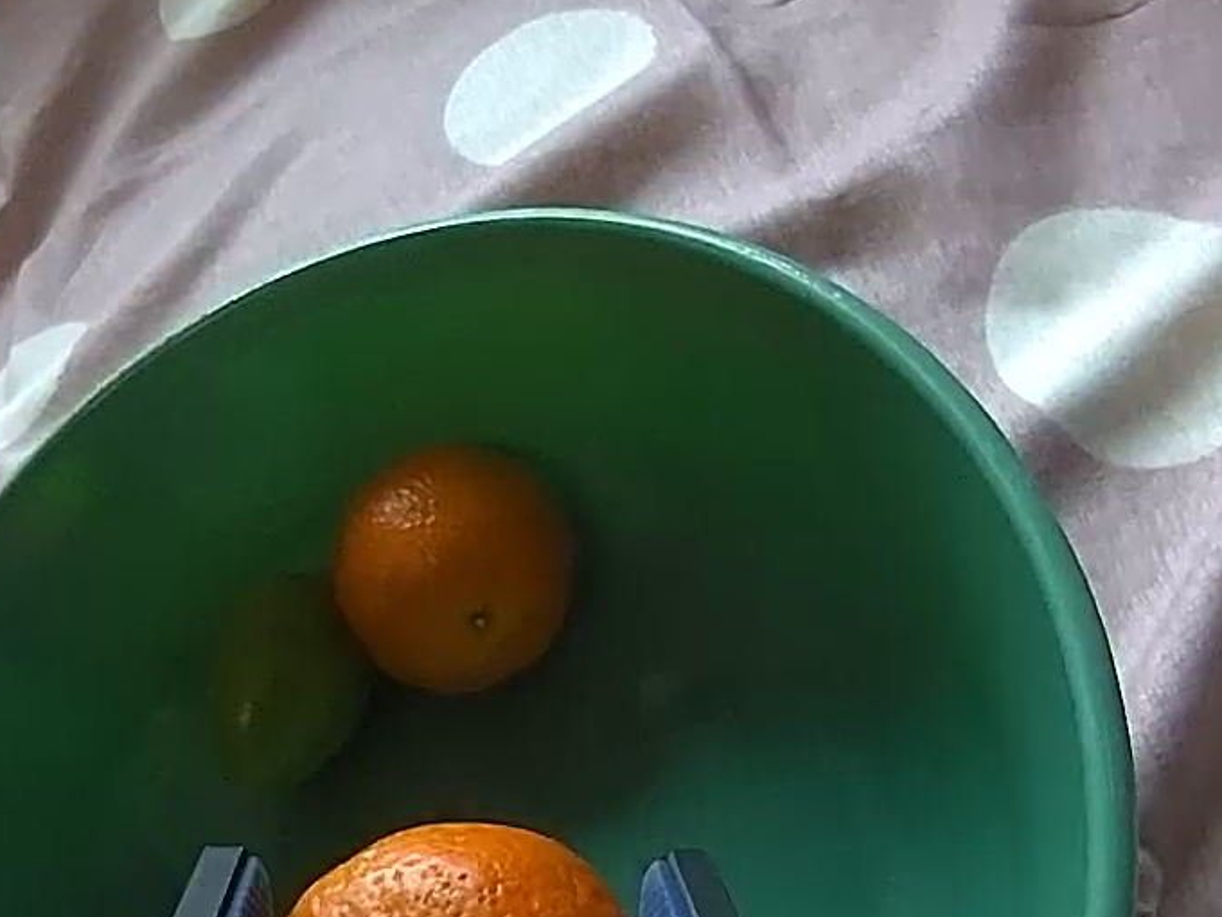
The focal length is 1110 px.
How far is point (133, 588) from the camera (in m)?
0.217
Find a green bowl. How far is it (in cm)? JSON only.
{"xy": [827, 664], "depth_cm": 17.6}
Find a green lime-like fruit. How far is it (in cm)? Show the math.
Position in the image: (288, 664)
Edge pixels: (290, 576), (290, 788)
Apparent size = 788 − 576 = 212 px
True size ≈ 4.3 cm
Distance = focal length × true size / apparent size = 1110 × 4.3 / 212 = 22.5 cm
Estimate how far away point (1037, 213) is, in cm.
21.4
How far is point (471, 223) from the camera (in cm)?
17.0
